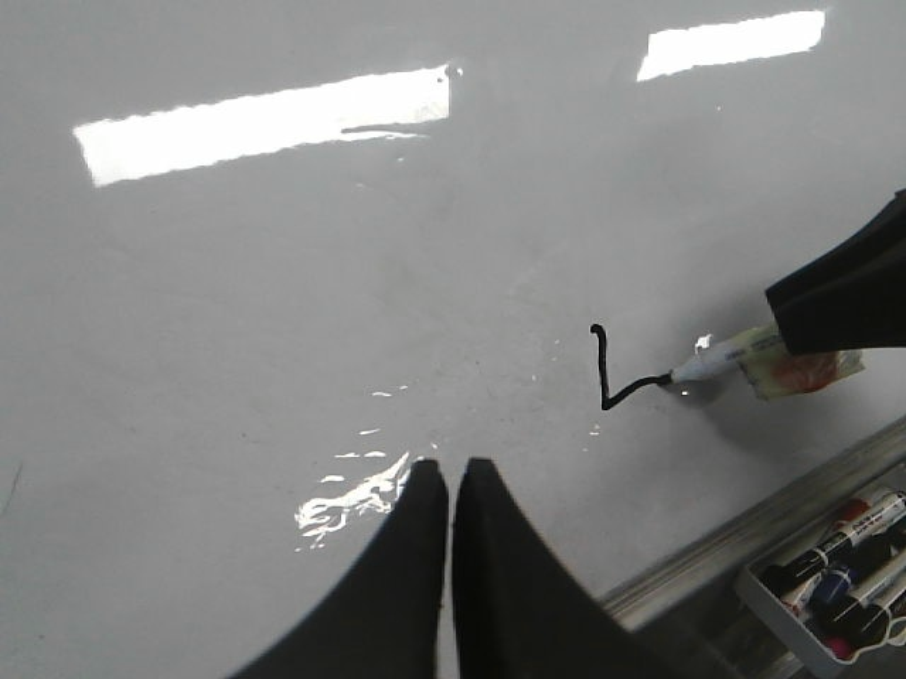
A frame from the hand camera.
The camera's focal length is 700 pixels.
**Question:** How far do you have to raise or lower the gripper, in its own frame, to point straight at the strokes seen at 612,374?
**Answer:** Go 6.6 cm down.

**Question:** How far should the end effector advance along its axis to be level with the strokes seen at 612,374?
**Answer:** 18.9 cm along the approach axis.

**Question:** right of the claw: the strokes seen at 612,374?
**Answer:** Yes

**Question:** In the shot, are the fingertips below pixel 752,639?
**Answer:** No.

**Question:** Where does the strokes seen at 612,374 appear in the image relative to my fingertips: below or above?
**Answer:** The strokes seen at 612,374 appears above the fingertips in the image.

